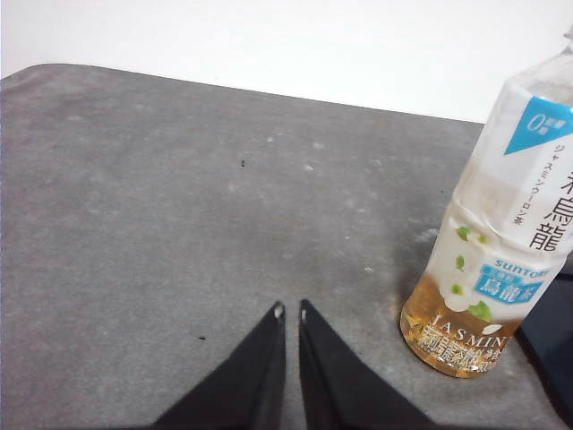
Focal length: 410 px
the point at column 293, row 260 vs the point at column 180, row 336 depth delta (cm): 8.0
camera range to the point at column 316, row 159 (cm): 50.4
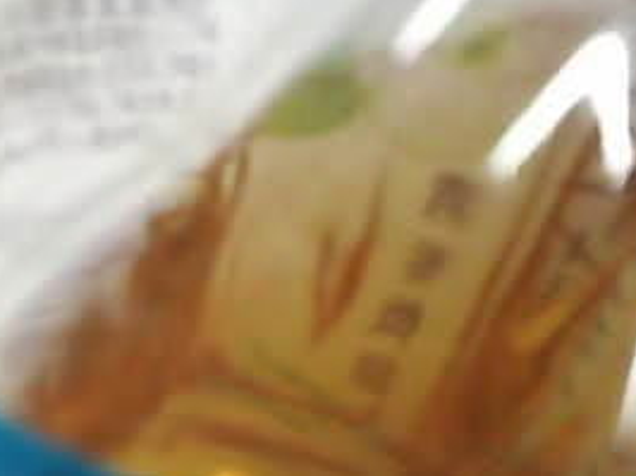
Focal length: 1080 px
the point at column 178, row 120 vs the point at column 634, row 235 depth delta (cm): 3.5
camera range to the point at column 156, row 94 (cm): 22.6
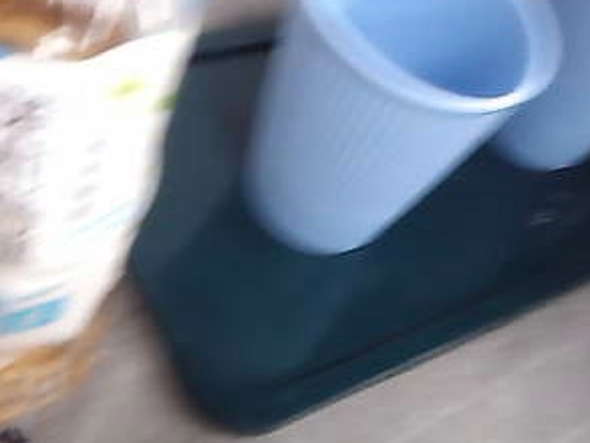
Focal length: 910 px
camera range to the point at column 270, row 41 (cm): 40.8
